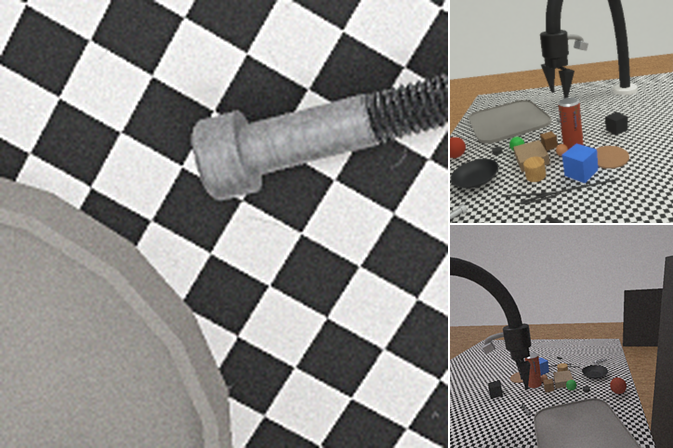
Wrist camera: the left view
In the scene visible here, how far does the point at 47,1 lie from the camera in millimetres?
231

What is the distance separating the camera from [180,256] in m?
0.243

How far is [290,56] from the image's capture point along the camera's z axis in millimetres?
227

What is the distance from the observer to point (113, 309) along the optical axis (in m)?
0.245
